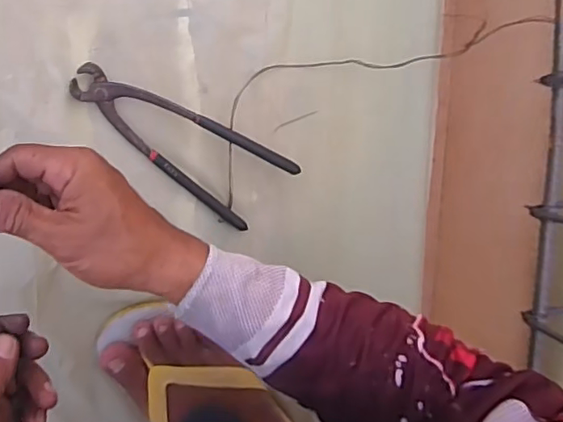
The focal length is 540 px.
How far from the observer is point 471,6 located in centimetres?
79.1

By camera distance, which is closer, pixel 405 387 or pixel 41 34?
pixel 405 387

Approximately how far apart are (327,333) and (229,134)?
0.207 metres

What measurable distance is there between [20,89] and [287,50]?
251mm

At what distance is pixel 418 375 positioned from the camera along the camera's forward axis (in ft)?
1.194

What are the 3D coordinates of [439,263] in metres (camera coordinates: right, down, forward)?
(0.217, 0.069, 0.855)

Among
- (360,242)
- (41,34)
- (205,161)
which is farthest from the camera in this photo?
(360,242)

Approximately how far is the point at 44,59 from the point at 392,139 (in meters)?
0.353

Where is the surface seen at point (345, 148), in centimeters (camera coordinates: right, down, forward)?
(6.1, -6.5, 56.1)

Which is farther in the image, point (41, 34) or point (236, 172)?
point (236, 172)

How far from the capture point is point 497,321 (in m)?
0.777

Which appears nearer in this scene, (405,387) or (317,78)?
(405,387)

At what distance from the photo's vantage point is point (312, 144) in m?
0.546

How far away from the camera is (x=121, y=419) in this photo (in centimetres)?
54.0

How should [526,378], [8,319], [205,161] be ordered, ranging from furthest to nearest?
1. [205,161]
2. [526,378]
3. [8,319]

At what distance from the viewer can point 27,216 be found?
29.3cm

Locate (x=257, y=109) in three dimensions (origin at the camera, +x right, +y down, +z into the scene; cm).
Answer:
(-2.4, -9.8, 51.6)

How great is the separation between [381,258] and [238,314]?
0.281m

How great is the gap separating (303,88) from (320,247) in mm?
158

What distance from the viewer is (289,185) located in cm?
54.8

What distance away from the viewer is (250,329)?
1.137ft

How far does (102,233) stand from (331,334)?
154mm

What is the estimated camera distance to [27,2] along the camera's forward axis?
423 mm
